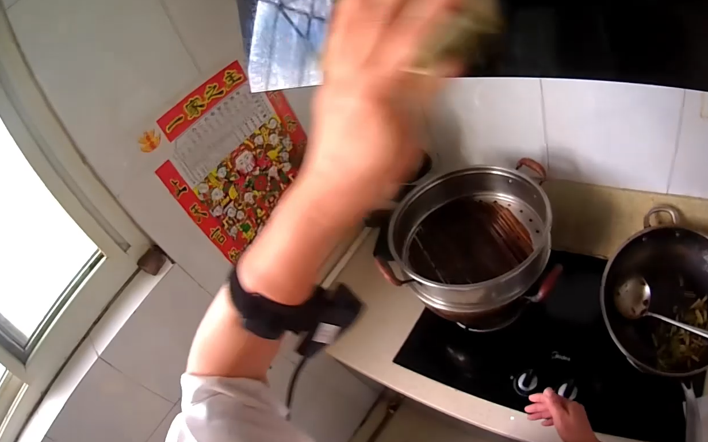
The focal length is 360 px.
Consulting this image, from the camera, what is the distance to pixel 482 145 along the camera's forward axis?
2.632ft

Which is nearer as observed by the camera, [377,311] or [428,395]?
[428,395]

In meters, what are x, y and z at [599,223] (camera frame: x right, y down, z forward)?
(0.578, 0.021, 0.694)

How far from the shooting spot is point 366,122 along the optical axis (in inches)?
7.19

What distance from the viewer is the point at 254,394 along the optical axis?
27.0 centimetres

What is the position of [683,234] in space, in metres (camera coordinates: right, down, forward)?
(0.702, 0.057, 0.514)

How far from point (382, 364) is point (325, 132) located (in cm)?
71.3

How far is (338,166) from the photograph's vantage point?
20.0cm

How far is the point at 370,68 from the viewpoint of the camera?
0.585 ft

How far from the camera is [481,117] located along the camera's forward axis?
2.489 ft

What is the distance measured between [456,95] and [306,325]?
2.222 feet

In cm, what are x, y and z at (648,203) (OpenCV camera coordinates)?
(64.5, -1.8, 58.1)

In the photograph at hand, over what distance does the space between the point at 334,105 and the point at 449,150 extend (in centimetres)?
72.1

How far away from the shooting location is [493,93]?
0.698 meters

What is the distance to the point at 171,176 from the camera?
2.173 feet

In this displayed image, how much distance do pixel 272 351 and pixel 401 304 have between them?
0.620 m

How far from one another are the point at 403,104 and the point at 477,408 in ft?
2.374

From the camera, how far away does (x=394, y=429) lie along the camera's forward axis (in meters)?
1.296

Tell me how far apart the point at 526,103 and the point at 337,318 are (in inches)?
24.56
